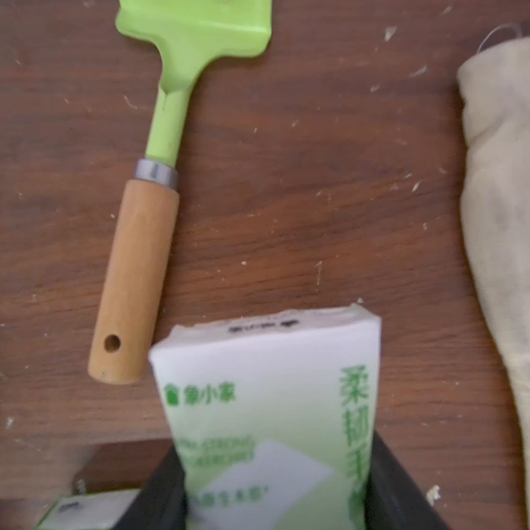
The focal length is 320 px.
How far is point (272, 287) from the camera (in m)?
0.146
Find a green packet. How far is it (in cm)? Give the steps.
Pixel: (252, 449)
Edge pixels: (169, 422), (373, 422)
Size in pixels = 373 - 169 = 204 px
Actual size: about 4.3 cm
Depth = focal length * actual size / size in pixels = 320 * 4.3 / 204 = 6.7 cm
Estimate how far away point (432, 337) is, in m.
0.144
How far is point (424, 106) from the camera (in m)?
0.150
